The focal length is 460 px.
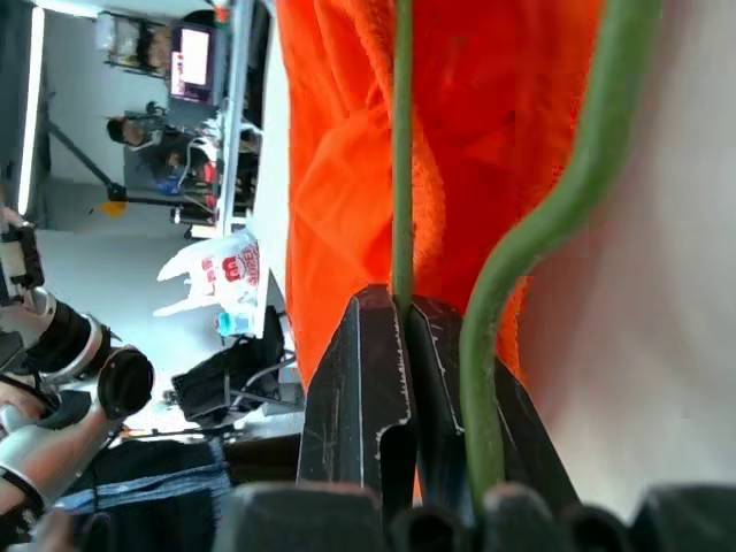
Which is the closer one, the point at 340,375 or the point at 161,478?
the point at 340,375

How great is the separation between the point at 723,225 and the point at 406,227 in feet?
0.278

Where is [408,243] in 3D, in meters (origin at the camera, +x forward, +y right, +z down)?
(0.083, 0.009, -0.006)

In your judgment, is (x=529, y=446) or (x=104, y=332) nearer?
(x=529, y=446)

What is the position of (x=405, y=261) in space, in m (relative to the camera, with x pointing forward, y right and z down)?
(0.083, 0.008, -0.002)

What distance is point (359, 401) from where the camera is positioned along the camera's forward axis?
59mm

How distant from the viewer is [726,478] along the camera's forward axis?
10.7cm

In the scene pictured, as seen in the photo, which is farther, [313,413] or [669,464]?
[669,464]

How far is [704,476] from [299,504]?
11.6 centimetres

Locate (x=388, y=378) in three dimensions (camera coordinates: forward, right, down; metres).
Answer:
(0.062, 0.004, 0.014)

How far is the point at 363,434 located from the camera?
55 mm

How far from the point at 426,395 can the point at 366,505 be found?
0.021 metres

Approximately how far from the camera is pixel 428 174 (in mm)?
88

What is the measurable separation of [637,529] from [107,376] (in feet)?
1.474

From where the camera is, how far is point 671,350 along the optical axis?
4.68 inches

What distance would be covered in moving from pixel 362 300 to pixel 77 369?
1.371 feet

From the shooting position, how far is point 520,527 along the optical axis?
49mm

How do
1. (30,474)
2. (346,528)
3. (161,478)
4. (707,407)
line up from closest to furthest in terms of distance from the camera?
(346,528) < (707,407) < (30,474) < (161,478)

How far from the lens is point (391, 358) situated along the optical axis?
0.065 metres

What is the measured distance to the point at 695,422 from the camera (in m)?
0.113

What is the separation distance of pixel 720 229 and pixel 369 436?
10.8cm

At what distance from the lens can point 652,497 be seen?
4.6 centimetres

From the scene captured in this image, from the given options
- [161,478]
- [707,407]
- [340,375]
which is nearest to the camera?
[340,375]
